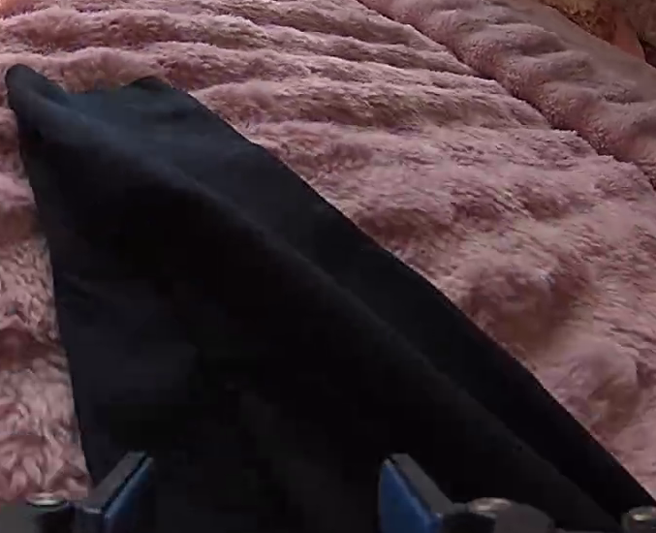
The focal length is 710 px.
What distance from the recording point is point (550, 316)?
32.8 centimetres

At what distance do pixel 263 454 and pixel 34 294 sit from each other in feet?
0.306

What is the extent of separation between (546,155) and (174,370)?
45.4 centimetres

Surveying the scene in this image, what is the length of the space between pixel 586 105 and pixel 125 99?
0.516 m

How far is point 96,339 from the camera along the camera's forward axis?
220mm

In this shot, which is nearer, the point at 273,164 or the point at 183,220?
the point at 183,220

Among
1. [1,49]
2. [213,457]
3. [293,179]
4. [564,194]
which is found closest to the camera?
[213,457]

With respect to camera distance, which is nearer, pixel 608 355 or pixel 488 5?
pixel 608 355

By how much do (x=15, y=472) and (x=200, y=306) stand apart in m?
0.095

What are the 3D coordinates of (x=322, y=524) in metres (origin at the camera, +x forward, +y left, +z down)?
(0.192, 0.001, 0.071)

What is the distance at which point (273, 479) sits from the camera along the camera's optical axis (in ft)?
0.660

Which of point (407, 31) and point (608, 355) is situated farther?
point (407, 31)

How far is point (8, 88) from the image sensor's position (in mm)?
340

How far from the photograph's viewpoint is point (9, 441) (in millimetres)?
178

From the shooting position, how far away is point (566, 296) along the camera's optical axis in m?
0.349

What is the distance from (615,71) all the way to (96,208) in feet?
2.276

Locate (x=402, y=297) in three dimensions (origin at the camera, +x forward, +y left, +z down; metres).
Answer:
(0.276, -0.028, 0.012)

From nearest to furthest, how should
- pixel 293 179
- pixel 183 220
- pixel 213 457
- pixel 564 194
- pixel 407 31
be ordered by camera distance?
1. pixel 213 457
2. pixel 183 220
3. pixel 293 179
4. pixel 564 194
5. pixel 407 31

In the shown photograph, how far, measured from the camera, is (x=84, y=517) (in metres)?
0.090

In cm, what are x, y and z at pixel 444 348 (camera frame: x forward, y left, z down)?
(25.7, -4.2, 2.9)

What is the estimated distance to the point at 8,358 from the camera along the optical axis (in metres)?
0.202

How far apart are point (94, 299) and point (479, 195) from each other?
24.9cm

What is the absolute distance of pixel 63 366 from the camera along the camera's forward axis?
209mm
